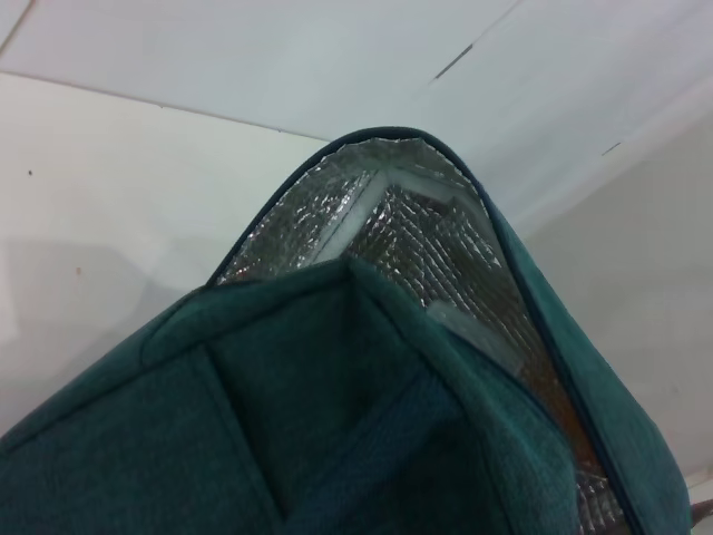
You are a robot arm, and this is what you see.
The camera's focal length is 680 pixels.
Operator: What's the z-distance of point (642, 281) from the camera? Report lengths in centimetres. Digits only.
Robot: 142.0
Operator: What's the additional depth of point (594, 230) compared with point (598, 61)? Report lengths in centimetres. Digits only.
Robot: 66.4
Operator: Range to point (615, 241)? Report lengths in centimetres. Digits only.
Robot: 142.6
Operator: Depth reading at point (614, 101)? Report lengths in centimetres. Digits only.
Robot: 93.7
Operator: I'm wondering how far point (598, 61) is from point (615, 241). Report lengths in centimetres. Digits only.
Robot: 72.9
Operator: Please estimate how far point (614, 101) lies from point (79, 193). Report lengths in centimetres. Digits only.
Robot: 78.7
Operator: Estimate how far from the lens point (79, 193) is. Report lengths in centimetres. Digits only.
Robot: 36.7
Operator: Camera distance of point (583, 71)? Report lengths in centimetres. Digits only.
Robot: 77.9
